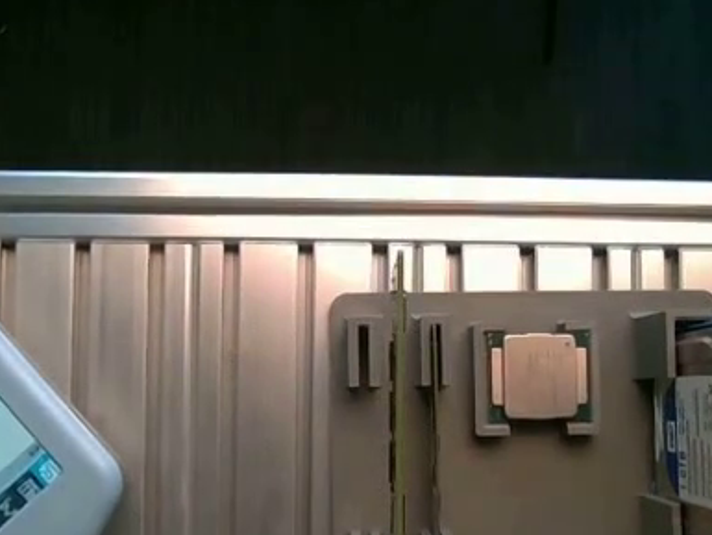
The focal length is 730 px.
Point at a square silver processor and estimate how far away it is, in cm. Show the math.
Pixel: (539, 371)
Edge pixels: (539, 334), (539, 419)
Size in pixels = 419 − 334 = 85 px
Real size ≈ 4.3 cm
Depth = focal length × real size ÷ size in pixels = 730 × 4.3 ÷ 85 = 36.9 cm
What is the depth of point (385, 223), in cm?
39.4
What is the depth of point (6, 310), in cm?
38.7
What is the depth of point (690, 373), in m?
0.338
